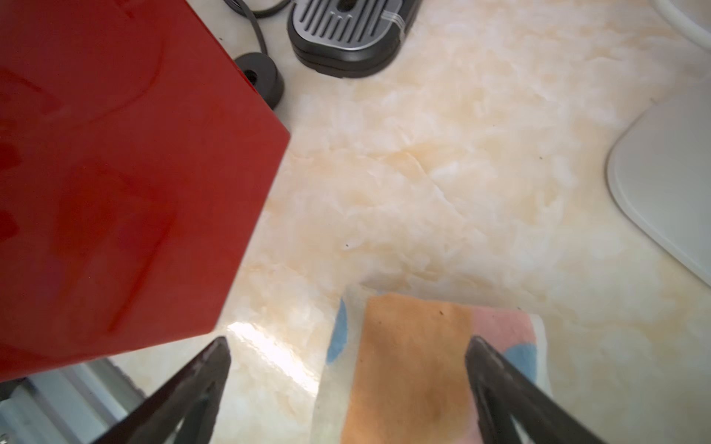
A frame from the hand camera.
How much approach distance remains between the fingertips and the cloth @ <393, 389> in mm? Answer in JSON. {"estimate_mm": 19}
How far should you strafe to line up with the red machine @ <144, 141> in mm? Answer in JSON. Positive means left. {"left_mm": 101}
To center the cloth @ <393, 389> on the gripper's axis, what sideways and vertical motion is required in mm? Answer in JSON. Positive means left and down. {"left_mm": -25, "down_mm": 53}
how far in front of the tool tip is the red machine @ <144, 141>, along the approach
(in mm) Answer in JSON. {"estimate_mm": 61}
Does pointing the jaws straight at the red machine @ <144, 141> require an upward or a downward shift in the gripper camera image? Answer in JSON. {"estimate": "up"}
